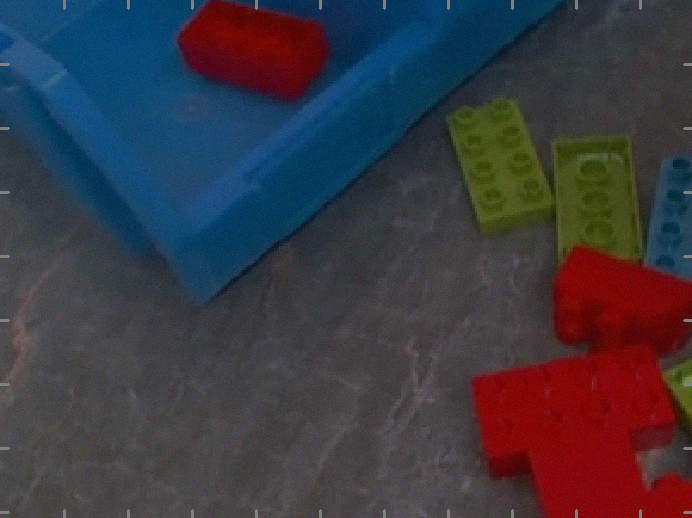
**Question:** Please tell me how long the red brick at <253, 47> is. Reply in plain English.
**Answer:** The physical length of the red brick at <253, 47> comes to roughly 7.2 cm.

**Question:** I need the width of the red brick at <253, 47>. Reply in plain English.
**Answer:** The real-world width of the red brick at <253, 47> is close to 3.9 cm.

